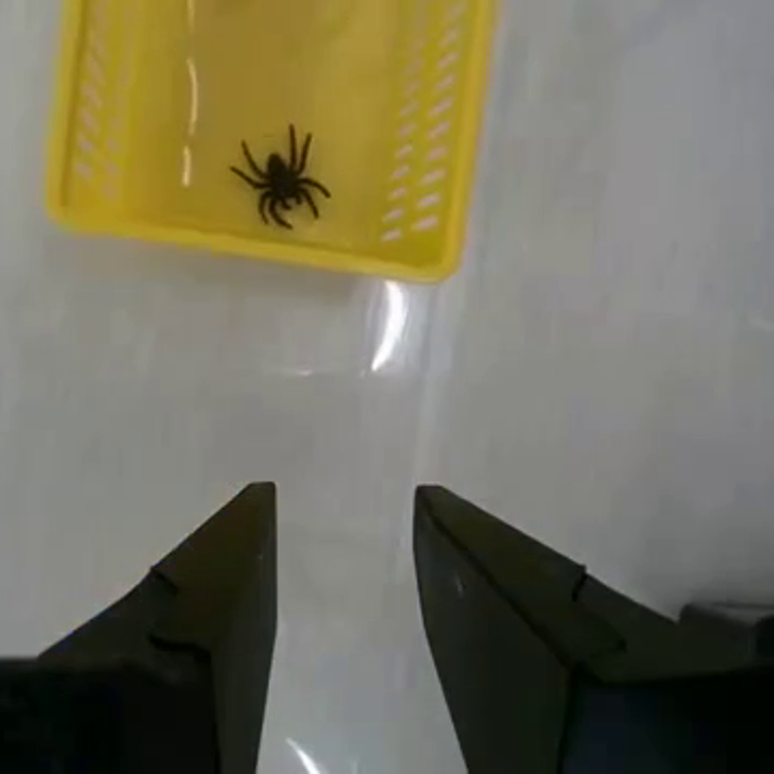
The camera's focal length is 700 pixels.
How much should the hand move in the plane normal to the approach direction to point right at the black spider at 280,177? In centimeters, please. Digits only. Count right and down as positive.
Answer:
[-1.2, -4.4]
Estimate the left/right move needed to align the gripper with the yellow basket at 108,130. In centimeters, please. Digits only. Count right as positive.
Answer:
-6.5
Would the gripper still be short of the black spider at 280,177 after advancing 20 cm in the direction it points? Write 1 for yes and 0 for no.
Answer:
0
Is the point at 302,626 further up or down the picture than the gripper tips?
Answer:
down
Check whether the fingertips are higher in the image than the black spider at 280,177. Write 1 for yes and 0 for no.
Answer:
0
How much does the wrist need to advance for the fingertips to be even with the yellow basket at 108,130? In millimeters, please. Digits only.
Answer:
130
